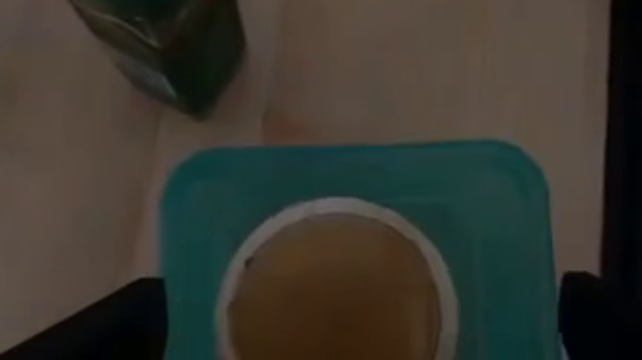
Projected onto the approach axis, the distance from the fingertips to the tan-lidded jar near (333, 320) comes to 1.7 inches.
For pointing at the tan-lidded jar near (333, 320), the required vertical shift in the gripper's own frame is down.
